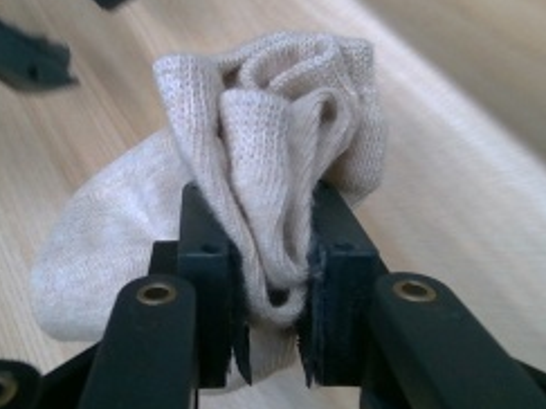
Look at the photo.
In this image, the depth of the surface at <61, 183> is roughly 167 millimeters.
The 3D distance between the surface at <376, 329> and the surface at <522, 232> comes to 84 millimeters.
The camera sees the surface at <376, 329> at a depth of 67 millimeters.
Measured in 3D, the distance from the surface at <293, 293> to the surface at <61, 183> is 118 millimeters.
